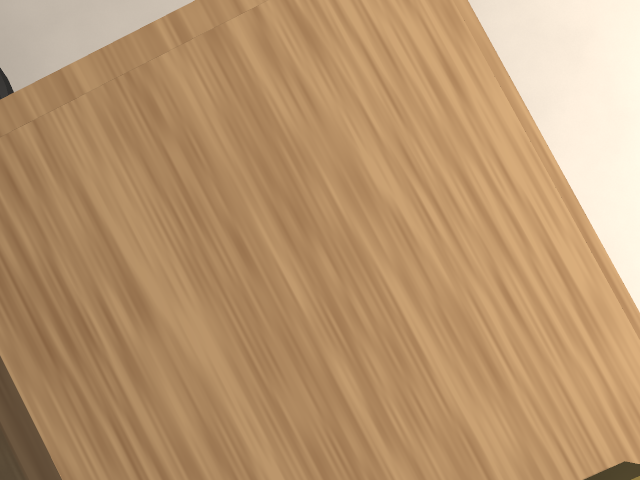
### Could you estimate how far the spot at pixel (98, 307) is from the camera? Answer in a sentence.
The camera is separated from the spot at pixel (98, 307) by 41.9 cm.

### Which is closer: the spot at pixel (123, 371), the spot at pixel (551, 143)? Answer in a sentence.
The spot at pixel (123, 371) and the spot at pixel (551, 143) differ in depth, and the closer of them is the spot at pixel (123, 371).

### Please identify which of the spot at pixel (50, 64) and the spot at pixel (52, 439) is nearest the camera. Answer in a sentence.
Of the two, the spot at pixel (50, 64) and the spot at pixel (52, 439), the one nearest the camera is the spot at pixel (52, 439).

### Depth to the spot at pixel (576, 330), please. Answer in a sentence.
The z-distance from the camera to the spot at pixel (576, 330) is 41.8 cm.

